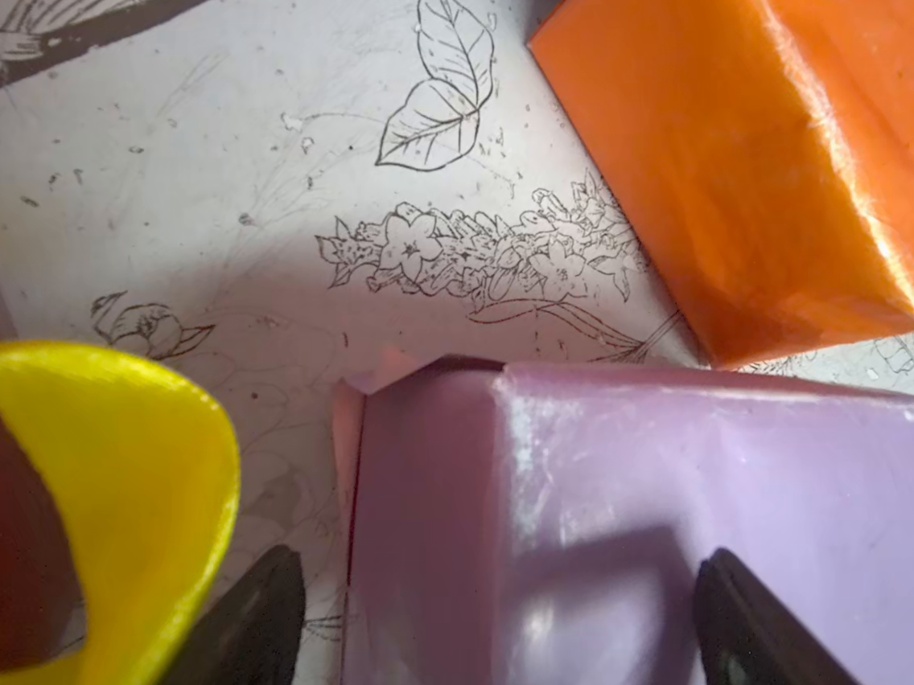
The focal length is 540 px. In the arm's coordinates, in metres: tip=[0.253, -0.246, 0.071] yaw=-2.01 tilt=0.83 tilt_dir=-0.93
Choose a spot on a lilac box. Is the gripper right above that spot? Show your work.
Lilac box: at (632, 467)
Spot straight below the gripper: (502, 579)
Error right in the image ≈ 0.017 m
Error up in the image ≈ 0.019 m
Image right, in the arm's axes = (cos(yaw), sin(yaw)) = (cos(-2.01), sin(-2.01)) = (-0.425, -0.905)
Image up, in the arm's axes = (-sin(yaw), cos(yaw)) = (0.905, -0.425)
Move = error right · image right + error up · image up = 0.017 · (-0.425, -0.905) + 0.019 · (0.905, -0.425) = (0.010, -0.023) m
New position = tip + move = (0.253, -0.246) + (0.010, -0.023) = (0.263, -0.269) m
Distance to move = √(0.010² + (-0.023)²) = 0.025 m
Lined up (within 0.02 m)? 0.025 ≥ 0.02, so no
